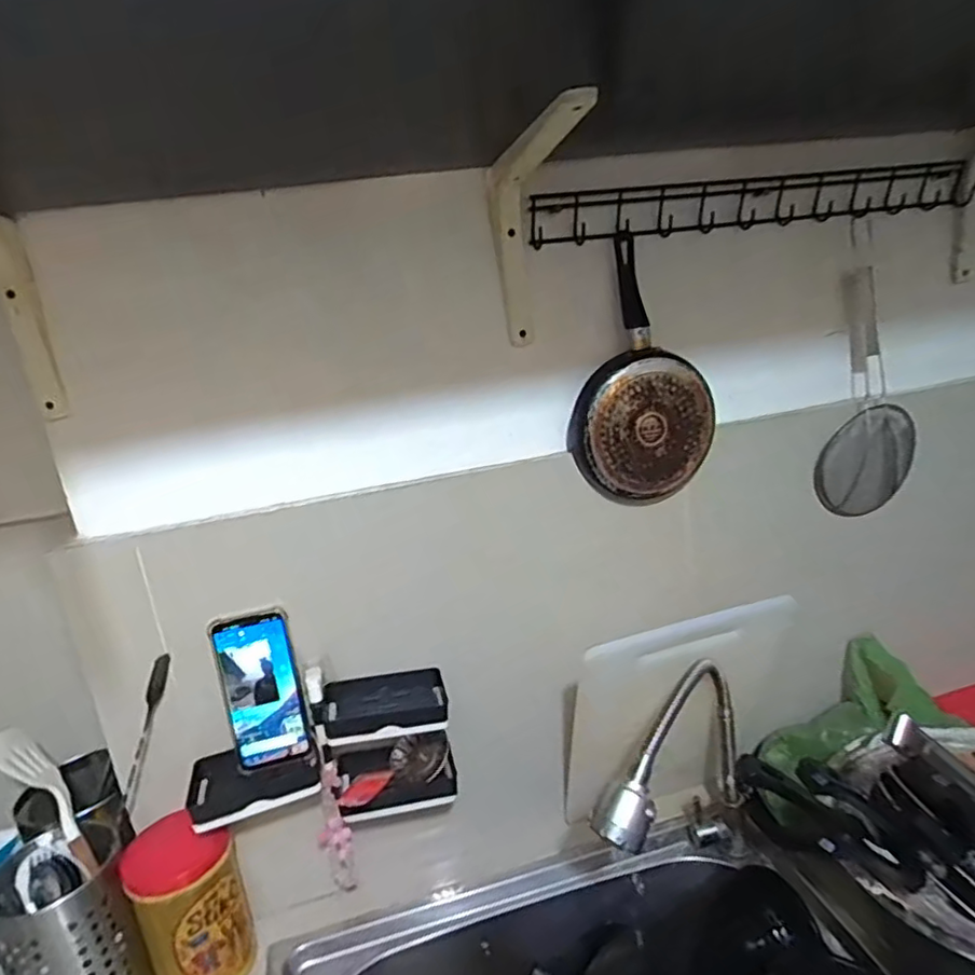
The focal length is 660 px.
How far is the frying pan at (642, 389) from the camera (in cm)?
71.8
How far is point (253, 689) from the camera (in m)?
0.680
